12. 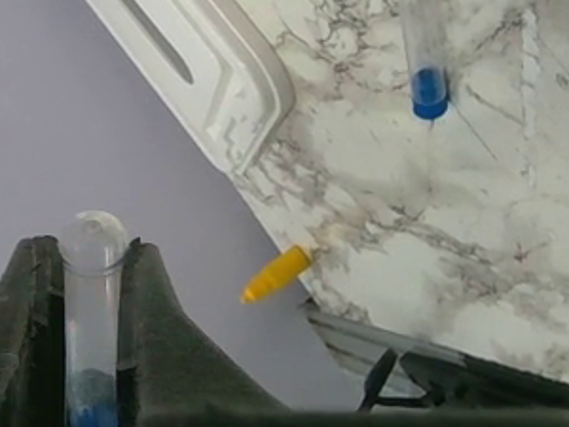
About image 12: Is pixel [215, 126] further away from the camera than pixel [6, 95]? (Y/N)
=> N
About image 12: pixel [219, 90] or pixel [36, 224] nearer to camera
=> pixel [219, 90]
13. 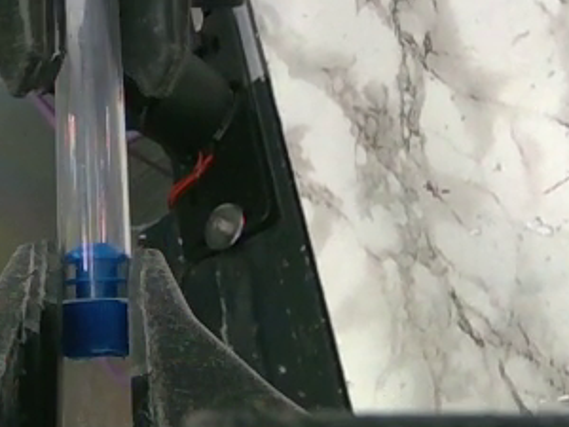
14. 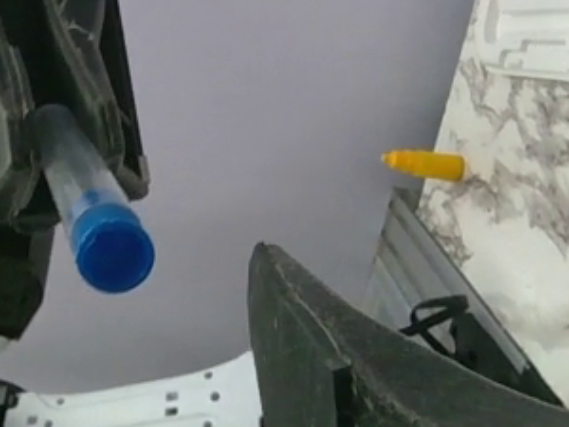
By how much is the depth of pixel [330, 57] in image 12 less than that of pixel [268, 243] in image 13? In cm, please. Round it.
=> 9
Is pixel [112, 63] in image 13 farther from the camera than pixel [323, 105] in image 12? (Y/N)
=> N
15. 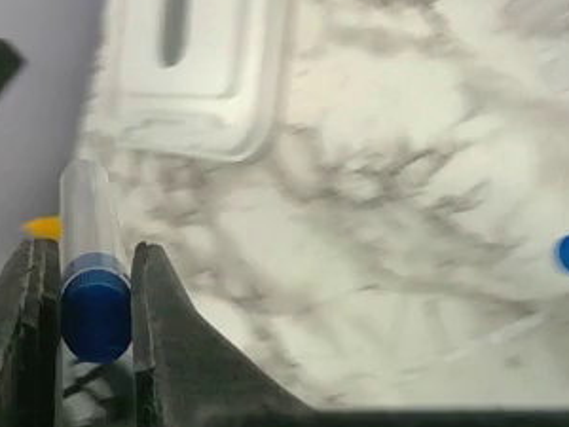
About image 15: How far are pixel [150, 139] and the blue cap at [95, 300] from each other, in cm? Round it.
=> 48
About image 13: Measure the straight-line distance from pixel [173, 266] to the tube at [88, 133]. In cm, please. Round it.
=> 40
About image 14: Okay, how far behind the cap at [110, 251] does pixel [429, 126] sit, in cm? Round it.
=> 64
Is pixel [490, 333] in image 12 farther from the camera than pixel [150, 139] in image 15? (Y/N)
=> N
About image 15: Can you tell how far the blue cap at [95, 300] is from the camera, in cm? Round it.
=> 13
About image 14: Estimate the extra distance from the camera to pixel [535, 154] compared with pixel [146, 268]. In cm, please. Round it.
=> 43
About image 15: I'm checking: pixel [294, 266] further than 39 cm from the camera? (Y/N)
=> Y
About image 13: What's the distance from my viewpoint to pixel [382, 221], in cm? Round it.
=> 45
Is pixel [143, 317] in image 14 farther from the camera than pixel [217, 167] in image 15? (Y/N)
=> Y
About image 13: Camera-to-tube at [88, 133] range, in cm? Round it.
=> 14
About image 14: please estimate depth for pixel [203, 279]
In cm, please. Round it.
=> 80
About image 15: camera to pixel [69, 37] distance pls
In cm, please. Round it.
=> 74
